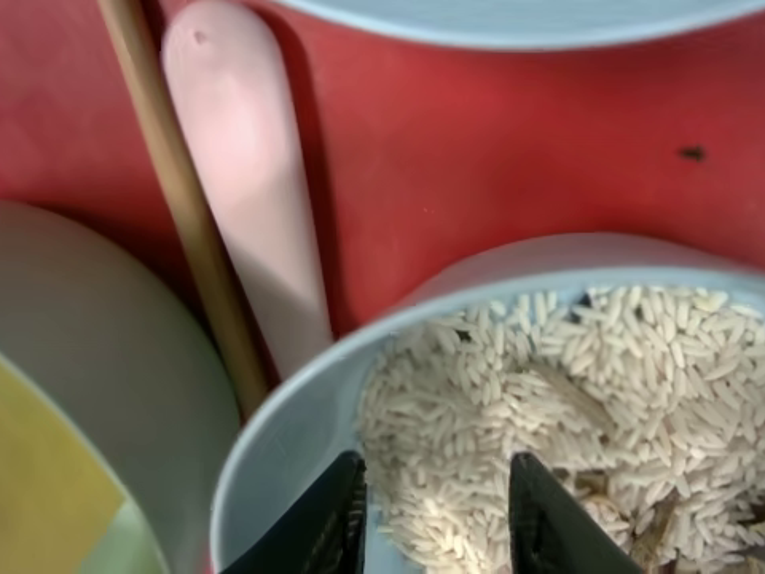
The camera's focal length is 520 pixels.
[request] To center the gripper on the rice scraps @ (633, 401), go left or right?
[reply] Right, that's it.
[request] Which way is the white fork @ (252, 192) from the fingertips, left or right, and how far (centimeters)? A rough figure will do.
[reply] My estimate is 3 cm left.
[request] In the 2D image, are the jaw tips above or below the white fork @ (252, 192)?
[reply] The jaw tips appear below the white fork @ (252, 192) in the 2D image.
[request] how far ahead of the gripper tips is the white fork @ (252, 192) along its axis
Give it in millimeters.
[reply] Close to 24 mm.
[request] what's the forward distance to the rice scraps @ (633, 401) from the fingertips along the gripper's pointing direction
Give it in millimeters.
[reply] That'd be 12 mm.
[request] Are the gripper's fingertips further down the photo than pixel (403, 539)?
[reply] No.
